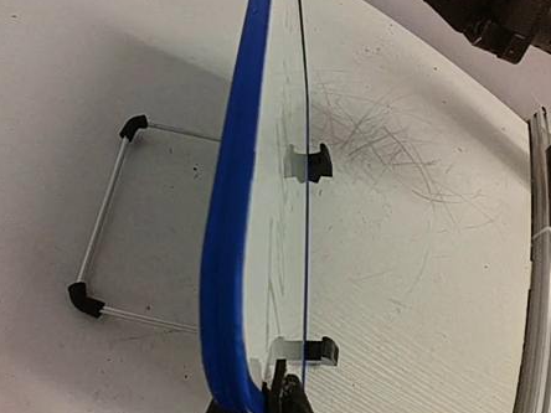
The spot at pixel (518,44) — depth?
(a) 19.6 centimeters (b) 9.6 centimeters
a
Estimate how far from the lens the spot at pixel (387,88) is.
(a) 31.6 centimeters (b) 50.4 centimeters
b
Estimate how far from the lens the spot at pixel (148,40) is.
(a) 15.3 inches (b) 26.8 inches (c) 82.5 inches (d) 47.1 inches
a
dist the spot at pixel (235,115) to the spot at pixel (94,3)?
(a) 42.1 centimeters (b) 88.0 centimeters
a
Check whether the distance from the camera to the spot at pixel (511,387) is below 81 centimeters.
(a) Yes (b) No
a
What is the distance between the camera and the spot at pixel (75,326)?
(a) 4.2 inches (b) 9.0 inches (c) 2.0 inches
b
